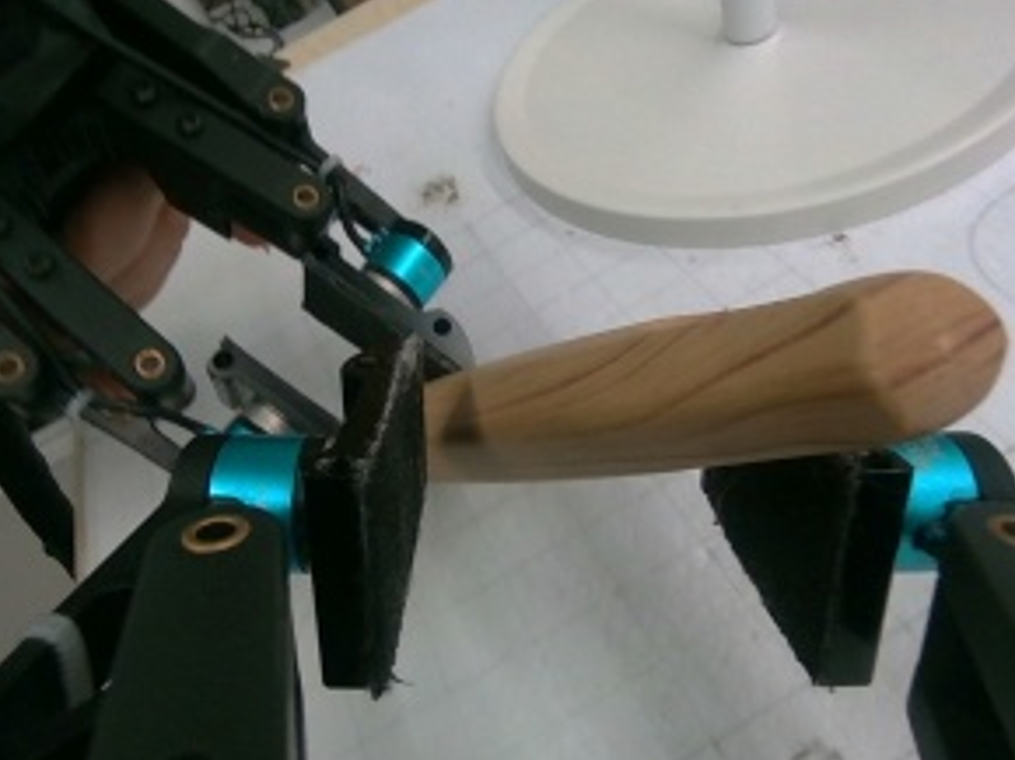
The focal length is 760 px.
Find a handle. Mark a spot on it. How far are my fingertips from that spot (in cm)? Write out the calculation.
Where the fingertips would meet: pixel (551, 414), depth ≈ 11.2 cm
Handle: pixel (694, 387), depth ≈ 7.6 cm
Forward = object depth - fingertip depth = 7.6 - 11.2 = -3.6 cm
Right of the fingertips ≈ 1.2 cm
Down from the fingertips ≈ -0.5 cm
Distance = √(forward² + right² + down²) = √((-3.6)² + 1.2² + (-0.5)²) = 3.8 cm
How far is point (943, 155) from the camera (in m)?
0.222
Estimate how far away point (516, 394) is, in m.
0.101
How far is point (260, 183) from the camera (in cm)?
14.8
